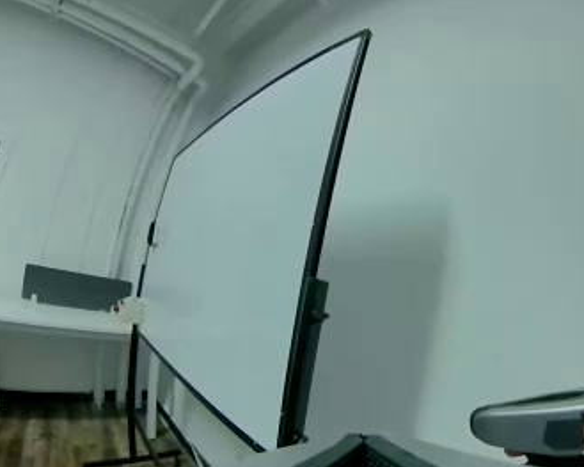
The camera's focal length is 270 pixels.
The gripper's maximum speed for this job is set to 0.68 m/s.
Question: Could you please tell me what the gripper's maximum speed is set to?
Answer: 0.68 m/s

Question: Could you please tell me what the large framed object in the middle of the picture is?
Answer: It is a whiteboard with a dark frame.

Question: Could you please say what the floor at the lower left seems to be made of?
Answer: The floor seems to be made of wood, or something with a wood-look finish.

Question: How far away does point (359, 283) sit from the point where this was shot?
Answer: Around 79.7 cm.

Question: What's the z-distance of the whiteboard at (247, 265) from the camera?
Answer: It's about 56.8 cm away.

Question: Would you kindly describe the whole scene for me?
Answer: The photo shows an indoor room with pale walls and pipes running near the ceiling. A large dark-framed board stands in the middle, with a white table and a dark panel to its left. Part of a dark and grey object is visible at the lower right edge.

